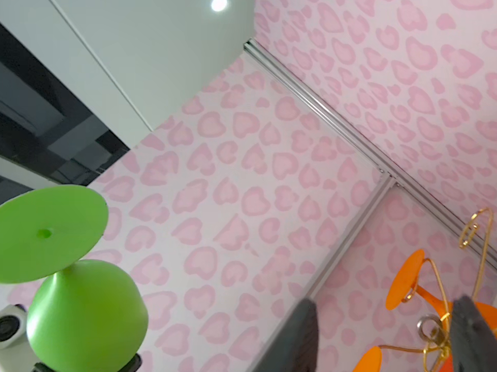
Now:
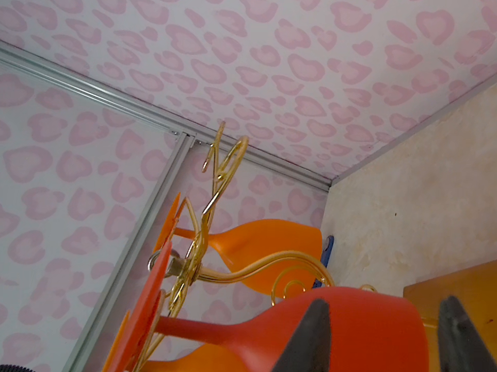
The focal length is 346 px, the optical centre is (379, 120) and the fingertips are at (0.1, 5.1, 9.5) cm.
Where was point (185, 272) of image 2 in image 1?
[444, 344]
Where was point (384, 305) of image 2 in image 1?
out of view
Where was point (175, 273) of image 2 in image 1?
[437, 343]
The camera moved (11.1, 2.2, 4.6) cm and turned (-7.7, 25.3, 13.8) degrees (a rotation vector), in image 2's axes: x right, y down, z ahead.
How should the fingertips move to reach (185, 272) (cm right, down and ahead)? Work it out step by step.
In image 1: (444, 344)
Lens distortion: small
Corrected for the turn = (444, 344) rotated by (7.7, -25.3, -13.8) degrees = (334, 278)
Shift in x = 334 - 185 = 149 px
Pixels from centre = 334 - 379 = -45 px
Depth = (focal length * move right - pixels from centre * move ahead) / shift = (346 * 11.1 - (-45) * 4.6) / 149 = (3840.6 - (-207)) / 149 = 4047.6 / 149 = 27.2 cm
Right of the camera: about -15.3 cm
Down from the camera: about 11.2 cm
Offset = (right, down, depth) - fingertips = (-15.3, 11.2, 27.2) - (0.1, 5.1, 9.5) = (-15.4, 6.1, 17.7) cm
If I closed now, would that point be between the fingertips? no
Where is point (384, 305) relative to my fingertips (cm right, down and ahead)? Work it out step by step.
In image 1: out of view, so can't triangulate
Depth by eye: about 23.9 cm
Right of the camera: about 0.4 cm
Down from the camera: about 11.9 cm
Offset = (right, down, depth) - fingertips = (0.4, 11.9, 23.9) - (0.1, 5.1, 9.5) = (0.3, 6.8, 14.4) cm
If I closed now, would that point be between the fingertips? no
